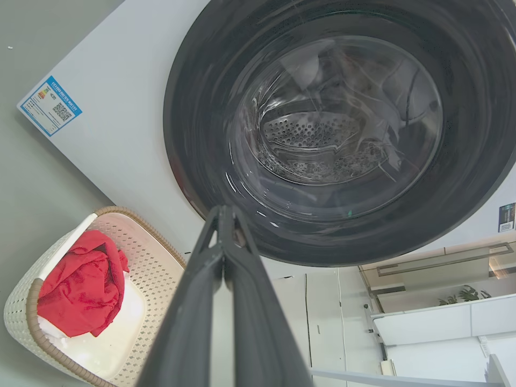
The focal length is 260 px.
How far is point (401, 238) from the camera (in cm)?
44.4
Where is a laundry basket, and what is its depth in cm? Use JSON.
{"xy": [102, 359], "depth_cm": 48.5}
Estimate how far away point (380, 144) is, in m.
0.406
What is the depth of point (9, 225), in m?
0.425
